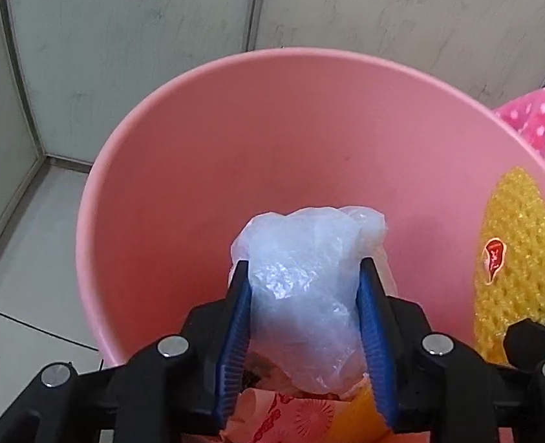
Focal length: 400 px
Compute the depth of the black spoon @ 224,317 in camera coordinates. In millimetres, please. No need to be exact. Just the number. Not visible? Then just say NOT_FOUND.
NOT_FOUND
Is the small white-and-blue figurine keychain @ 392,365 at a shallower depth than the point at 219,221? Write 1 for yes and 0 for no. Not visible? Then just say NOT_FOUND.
NOT_FOUND
